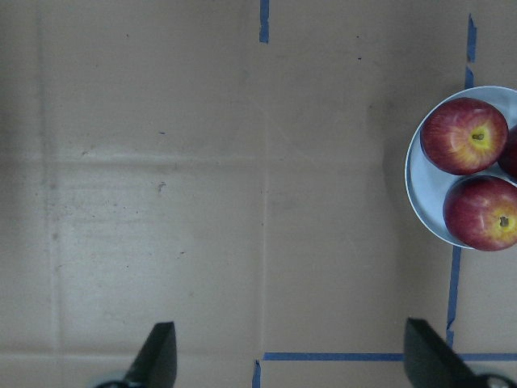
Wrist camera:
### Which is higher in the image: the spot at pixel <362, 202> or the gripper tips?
the spot at pixel <362, 202>

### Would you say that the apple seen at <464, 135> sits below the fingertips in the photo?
no

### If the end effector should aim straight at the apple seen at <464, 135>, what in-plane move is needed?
18.4 cm right / 9.1 cm up

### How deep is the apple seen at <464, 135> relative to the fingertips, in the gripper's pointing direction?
21.3 cm

